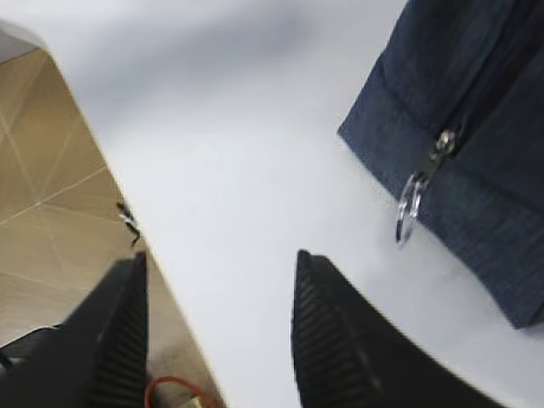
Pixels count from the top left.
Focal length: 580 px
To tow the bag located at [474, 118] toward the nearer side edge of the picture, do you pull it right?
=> yes
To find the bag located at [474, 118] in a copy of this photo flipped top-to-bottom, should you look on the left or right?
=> right
